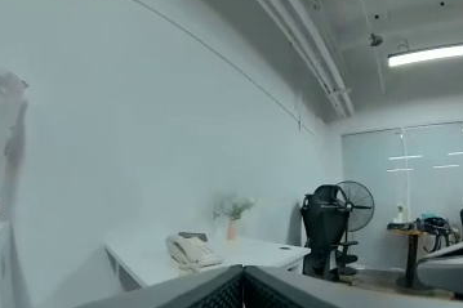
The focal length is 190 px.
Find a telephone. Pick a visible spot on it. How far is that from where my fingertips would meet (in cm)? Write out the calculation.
Where the fingertips would meet: at (253, 256), depth ≈ 11.0 cm
Telephone: at (192, 254), depth ≈ 63.1 cm
Forward = object depth - fingertip depth = 63.1 - 11.0 = 52.1 cm
Right of the fingertips ≈ -17.2 cm
Down from the fingertips ≈ 24.8 cm
Total distance = sqrt(forward^2 + right^2 + down^2) = sqrt(52.1^2 + (-17.2)^2 + 24.8^2) = 60.2 cm
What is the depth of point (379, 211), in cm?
266.2
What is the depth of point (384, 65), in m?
2.792
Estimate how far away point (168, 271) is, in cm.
55.8
